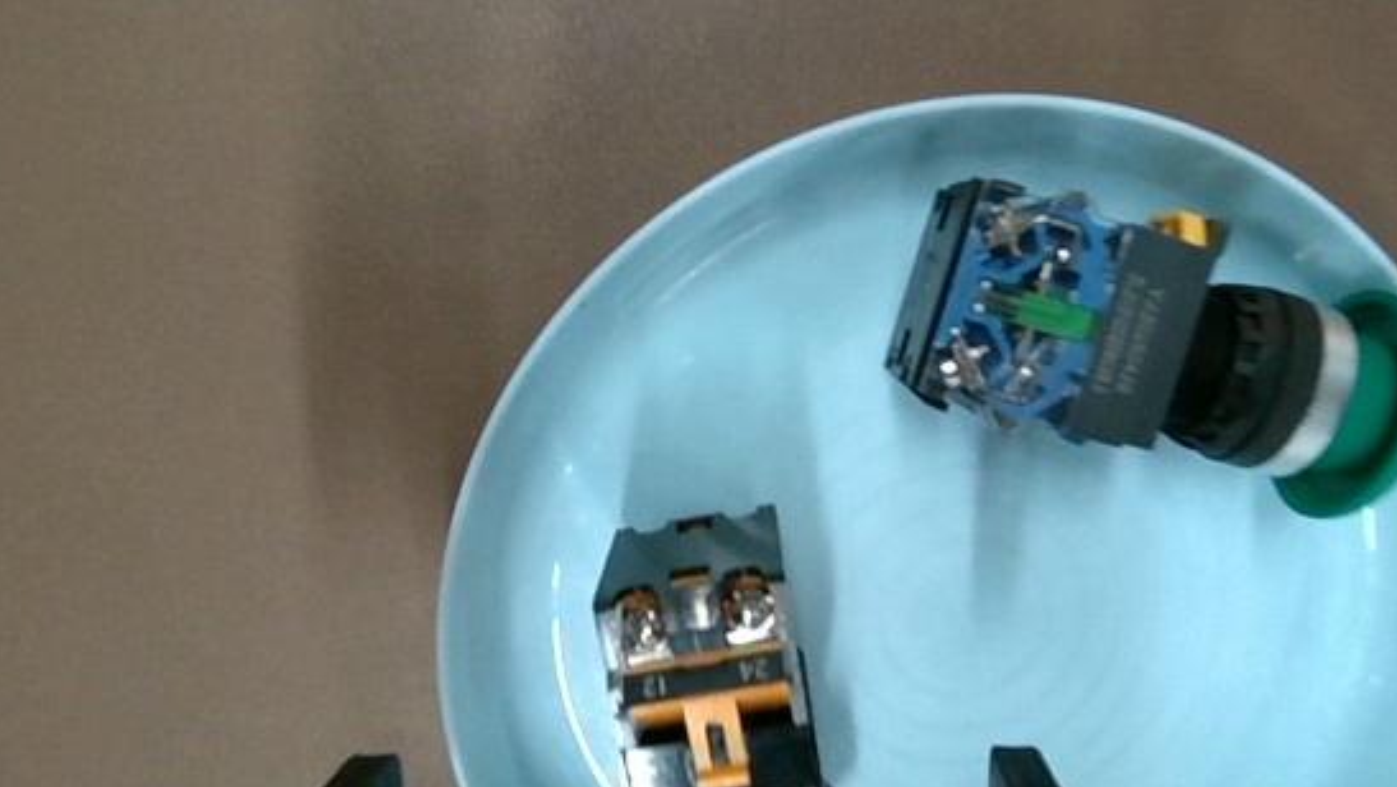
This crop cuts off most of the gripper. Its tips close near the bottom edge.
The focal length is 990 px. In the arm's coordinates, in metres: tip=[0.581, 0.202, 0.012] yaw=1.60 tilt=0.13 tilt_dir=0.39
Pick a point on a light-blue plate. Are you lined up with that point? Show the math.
Light-blue plate: at (1252, 686)
Going straight down, the gripper lands at: (701, 771)
Offset right in the image ≈ 0.108 m
Offset up in the image ≈ -0.003 m
Image right, in the arm's axes = (cos(yaw), sin(yaw)) = (cos(1.60), sin(1.60)) = (-0.029, 1.000)
Image up, in the arm's axes = (-sin(yaw), cos(yaw)) = (-1.000, -0.029)
Move = offset right * image right + offset up * image up = 0.108 * (-0.029, 1.000) + (-0.003) * (-1.000, -0.029) = (0.000, 0.108) m
New position = tip + move = (0.581, 0.202) + (0.000, 0.108) = (0.581, 0.310) m
Length of the move = sqrt(0.000^2 + 0.108^2) = 0.108 m
Lined up (within 0.02 m)? 0.108 >= 0.02, so no
